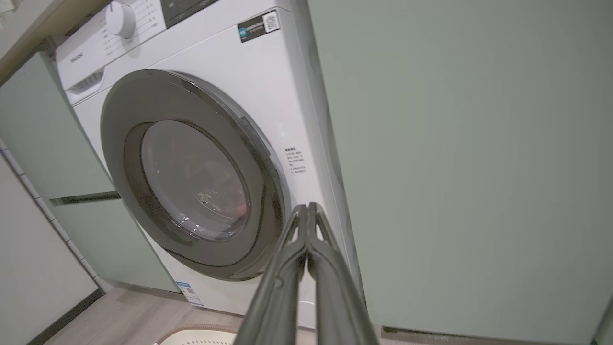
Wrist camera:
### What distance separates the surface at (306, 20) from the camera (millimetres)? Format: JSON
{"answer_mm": 350}

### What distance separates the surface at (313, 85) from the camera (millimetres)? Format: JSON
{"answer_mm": 364}

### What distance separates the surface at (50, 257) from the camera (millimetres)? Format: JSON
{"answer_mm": 923}

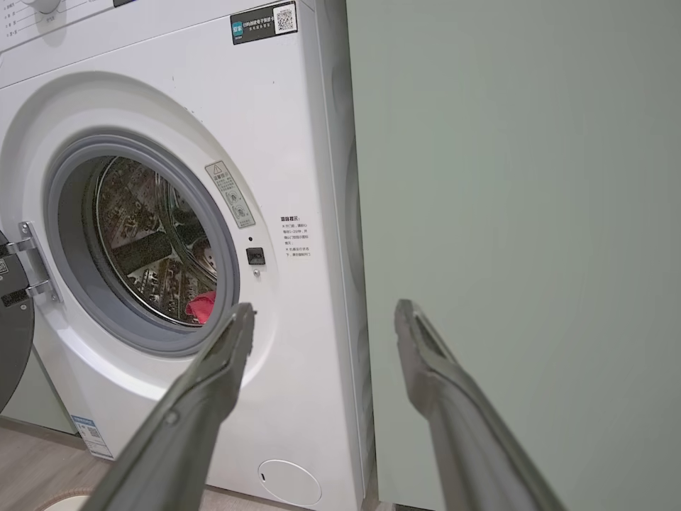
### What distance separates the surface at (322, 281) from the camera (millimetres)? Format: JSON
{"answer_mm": 403}

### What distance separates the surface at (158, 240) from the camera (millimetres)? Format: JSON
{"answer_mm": 791}

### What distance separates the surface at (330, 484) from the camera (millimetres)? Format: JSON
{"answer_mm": 535}

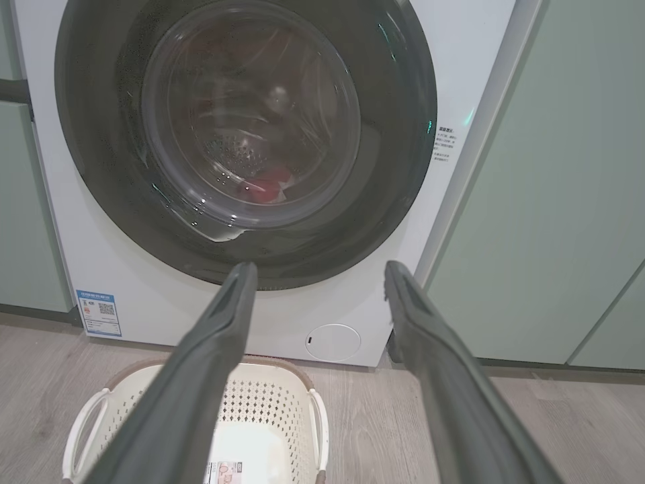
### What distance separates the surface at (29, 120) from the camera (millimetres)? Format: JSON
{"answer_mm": 450}

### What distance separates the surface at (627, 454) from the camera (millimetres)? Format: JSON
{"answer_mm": 670}

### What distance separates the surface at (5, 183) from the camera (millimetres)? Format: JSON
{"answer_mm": 497}

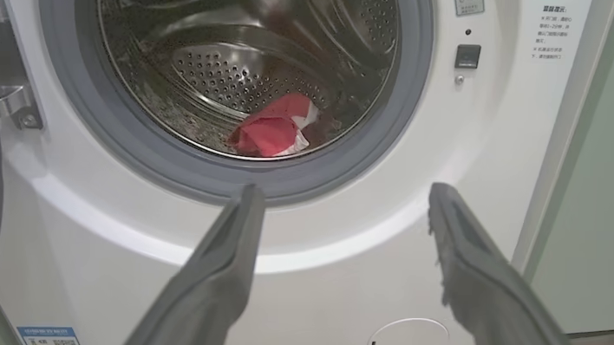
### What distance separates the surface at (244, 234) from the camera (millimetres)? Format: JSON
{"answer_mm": 95}

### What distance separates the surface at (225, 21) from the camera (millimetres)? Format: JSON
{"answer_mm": 714}

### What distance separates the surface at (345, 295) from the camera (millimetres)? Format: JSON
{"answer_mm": 528}

